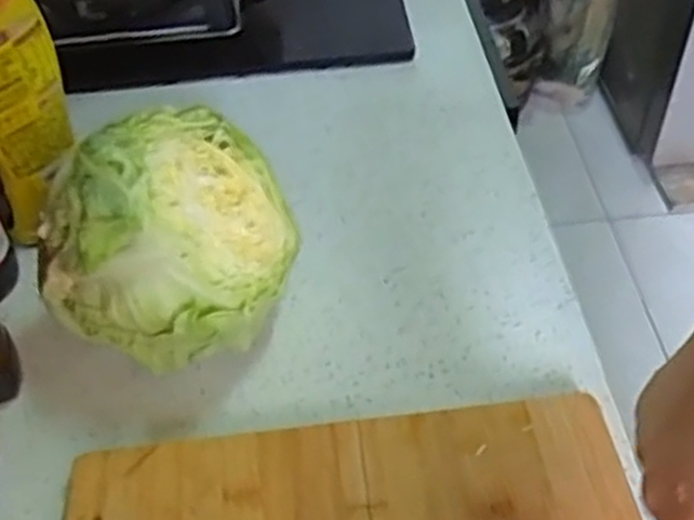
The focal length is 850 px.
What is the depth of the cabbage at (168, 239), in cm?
50.9
